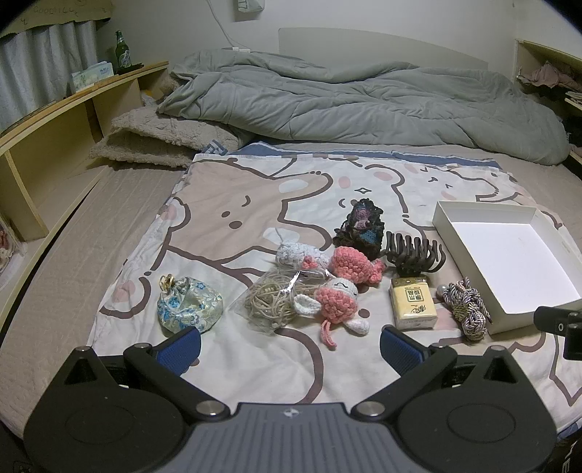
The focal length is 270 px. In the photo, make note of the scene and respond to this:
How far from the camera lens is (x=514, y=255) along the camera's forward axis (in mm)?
406

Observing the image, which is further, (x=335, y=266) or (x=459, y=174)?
(x=459, y=174)

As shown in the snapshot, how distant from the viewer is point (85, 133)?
81.8 centimetres

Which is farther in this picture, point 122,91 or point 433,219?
point 122,91

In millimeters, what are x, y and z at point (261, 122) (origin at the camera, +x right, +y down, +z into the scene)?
(-89, -438, 745)

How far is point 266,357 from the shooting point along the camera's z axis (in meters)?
0.31

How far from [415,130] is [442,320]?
74.1 centimetres

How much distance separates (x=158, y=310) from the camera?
0.33 metres

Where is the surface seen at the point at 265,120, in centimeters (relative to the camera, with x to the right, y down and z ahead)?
(-7.6, -44.1, 74.3)

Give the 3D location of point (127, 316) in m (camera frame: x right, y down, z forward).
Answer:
(-0.236, 0.074, 0.337)

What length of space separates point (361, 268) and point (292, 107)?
0.65m

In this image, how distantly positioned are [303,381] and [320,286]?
4.89 inches

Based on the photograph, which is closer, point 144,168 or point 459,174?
point 459,174

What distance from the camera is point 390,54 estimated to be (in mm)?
968

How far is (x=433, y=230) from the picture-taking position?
18.66 inches

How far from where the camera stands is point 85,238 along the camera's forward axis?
19.61 inches

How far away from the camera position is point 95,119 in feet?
2.81

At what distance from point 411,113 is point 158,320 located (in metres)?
0.98

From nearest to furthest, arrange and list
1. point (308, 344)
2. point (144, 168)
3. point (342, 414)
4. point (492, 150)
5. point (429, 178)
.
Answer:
point (342, 414) < point (308, 344) < point (429, 178) < point (144, 168) < point (492, 150)

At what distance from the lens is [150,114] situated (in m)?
0.66

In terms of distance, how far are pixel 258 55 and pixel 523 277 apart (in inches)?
46.30

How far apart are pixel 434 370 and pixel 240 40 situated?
4.784ft

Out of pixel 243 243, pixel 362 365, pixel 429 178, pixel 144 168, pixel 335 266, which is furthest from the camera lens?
pixel 144 168
